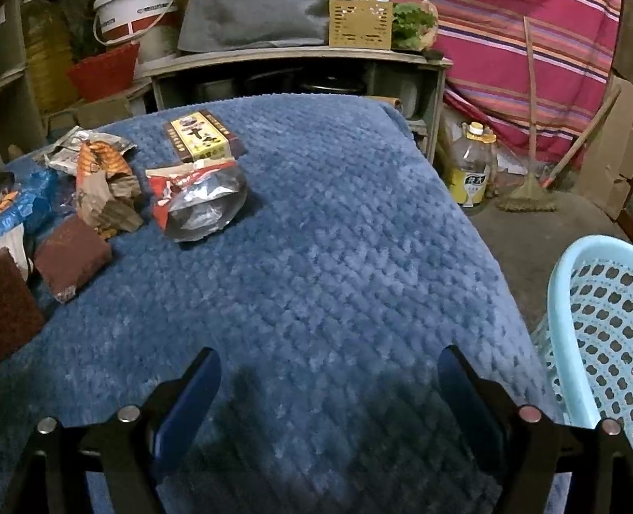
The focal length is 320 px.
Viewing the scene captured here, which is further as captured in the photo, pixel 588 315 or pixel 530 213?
pixel 530 213

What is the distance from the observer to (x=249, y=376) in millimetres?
133

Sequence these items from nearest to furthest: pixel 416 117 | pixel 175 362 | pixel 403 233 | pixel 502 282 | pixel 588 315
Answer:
pixel 175 362 → pixel 502 282 → pixel 403 233 → pixel 588 315 → pixel 416 117

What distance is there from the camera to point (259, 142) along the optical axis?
0.317 metres

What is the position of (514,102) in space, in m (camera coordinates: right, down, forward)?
(0.800, -0.635, 1.007)

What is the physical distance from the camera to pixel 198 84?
76.9 centimetres

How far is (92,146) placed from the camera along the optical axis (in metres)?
0.263

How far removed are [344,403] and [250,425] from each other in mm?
40

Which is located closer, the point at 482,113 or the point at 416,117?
the point at 416,117

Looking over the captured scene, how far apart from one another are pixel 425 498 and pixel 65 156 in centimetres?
42.9

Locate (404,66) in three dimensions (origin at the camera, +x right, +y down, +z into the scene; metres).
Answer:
(0.221, -0.492, 0.694)

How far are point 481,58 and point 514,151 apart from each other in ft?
1.405

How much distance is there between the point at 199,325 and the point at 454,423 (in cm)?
12.9

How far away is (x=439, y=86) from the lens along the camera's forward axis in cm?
66.0

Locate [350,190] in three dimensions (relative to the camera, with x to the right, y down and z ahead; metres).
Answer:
(0.025, -0.050, 0.235)

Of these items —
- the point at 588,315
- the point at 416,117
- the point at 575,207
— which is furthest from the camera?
the point at 575,207

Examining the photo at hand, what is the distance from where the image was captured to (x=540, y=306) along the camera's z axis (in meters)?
0.769

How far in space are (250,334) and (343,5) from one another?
77.6 centimetres

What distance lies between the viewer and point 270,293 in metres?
0.169

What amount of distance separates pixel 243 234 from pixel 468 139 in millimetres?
984

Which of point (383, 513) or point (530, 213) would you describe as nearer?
point (383, 513)

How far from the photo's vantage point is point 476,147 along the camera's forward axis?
937mm

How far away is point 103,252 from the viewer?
0.600ft
